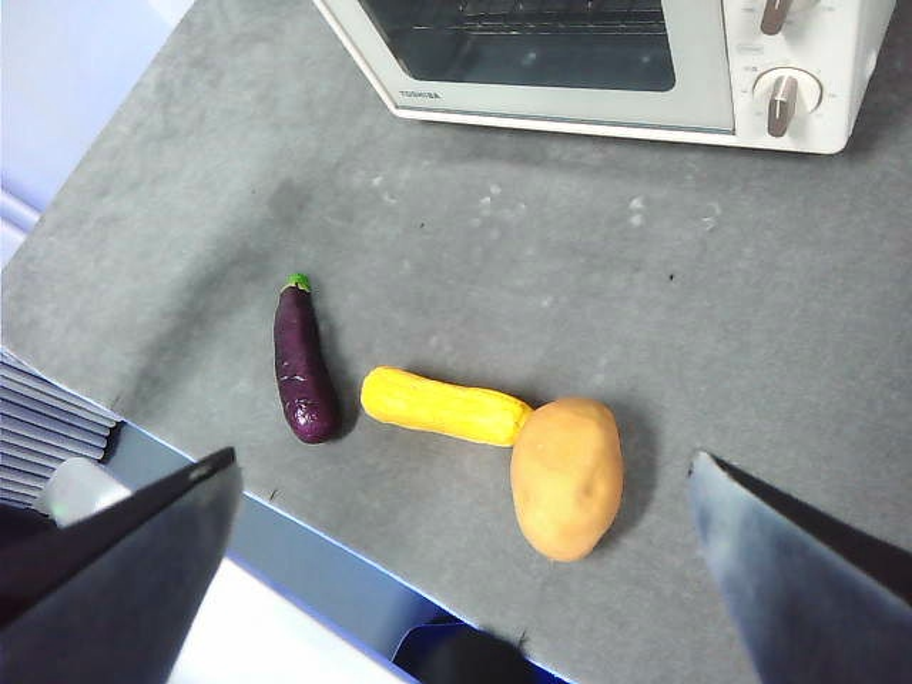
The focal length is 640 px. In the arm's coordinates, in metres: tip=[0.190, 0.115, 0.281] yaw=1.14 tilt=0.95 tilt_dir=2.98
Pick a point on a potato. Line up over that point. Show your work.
Potato: pixel (565, 466)
Going straight down, the gripper lands at: (637, 625)
Offset right in the image ≈ -0.021 m
Offset up in the image ≈ 0.072 m
Image right, in the arm's axes = (cos(yaw), sin(yaw)) = (cos(1.14), sin(1.14)) = (0.418, 0.909)
Image up, in the arm's axes = (-sin(yaw), cos(yaw)) = (-0.909, 0.418)
Move = offset right × image right + offset up × image up = -0.021 × (0.418, 0.909) + 0.072 × (-0.909, 0.418) = (-0.074, 0.011) m
Target = tip + move = (0.190, 0.115) + (-0.074, 0.011) = (0.116, 0.126) m
Distance to move = √((-0.074)² + 0.011²) = 0.075 m
Lined up before the move (within 0.02 m)? 0.075 ≥ 0.02, so no
